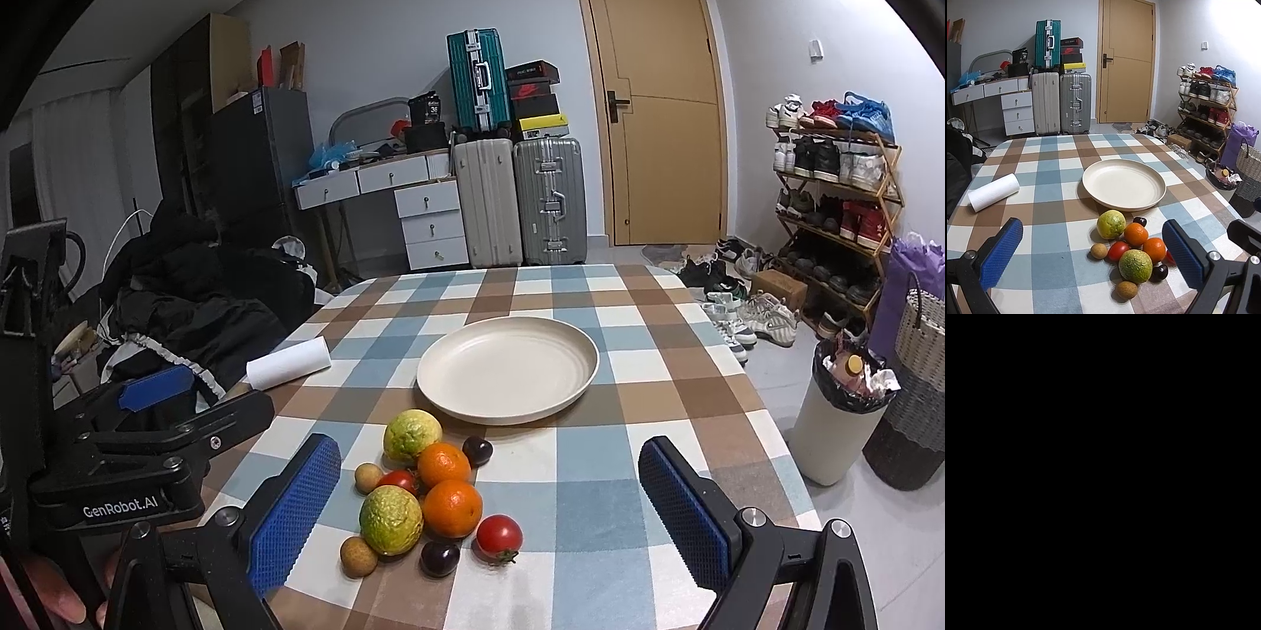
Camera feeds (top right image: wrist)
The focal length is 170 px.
- depth order the empty cream plate at 1123,187 vs the green citrus at 1135,266 - farther: the empty cream plate
- true distance the yellow-green citrus at 1111,223 to the tomato at 1118,250: 45 mm
- the tomato at 1118,250 z distance from camera: 227 mm
